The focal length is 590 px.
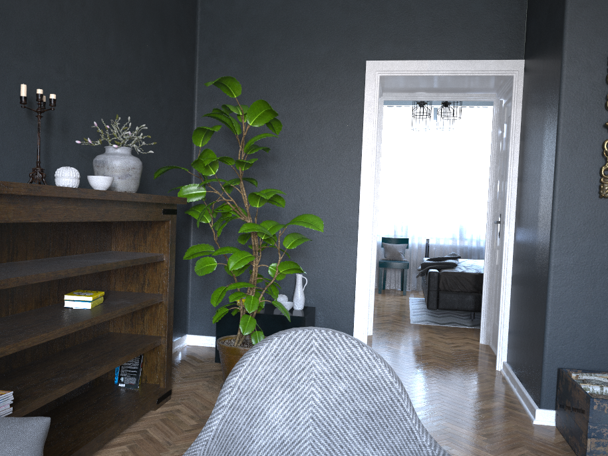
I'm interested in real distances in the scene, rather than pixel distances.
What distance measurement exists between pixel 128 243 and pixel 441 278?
12.5 ft

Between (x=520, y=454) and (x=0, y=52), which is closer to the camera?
(x=0, y=52)

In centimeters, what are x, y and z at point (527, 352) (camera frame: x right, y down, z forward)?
(139, 78, 368)

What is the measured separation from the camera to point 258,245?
3.68 m

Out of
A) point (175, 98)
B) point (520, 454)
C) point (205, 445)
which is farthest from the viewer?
point (175, 98)

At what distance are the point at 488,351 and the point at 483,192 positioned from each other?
4.18 m

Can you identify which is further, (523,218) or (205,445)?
(523,218)

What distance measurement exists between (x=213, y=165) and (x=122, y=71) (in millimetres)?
791

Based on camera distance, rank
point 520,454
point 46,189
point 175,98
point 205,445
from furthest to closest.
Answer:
1. point 175,98
2. point 520,454
3. point 46,189
4. point 205,445

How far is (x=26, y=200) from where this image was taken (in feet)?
6.63

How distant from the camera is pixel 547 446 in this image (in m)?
2.93

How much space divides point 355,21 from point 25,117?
8.91ft

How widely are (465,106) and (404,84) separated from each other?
13.5ft

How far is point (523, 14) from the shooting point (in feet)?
14.2

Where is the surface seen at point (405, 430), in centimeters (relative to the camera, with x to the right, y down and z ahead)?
(24, 48, 139)

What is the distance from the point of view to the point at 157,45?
4034 mm

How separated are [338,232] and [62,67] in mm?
2356

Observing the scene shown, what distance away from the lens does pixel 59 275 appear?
2.29 metres

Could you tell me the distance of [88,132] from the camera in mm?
3194

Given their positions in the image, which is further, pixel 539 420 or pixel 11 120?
pixel 539 420

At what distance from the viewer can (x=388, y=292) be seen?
8.63 m

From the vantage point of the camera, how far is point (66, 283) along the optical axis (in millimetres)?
2956

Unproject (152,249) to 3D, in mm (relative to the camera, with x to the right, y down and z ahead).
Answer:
(-870, 122, 3364)
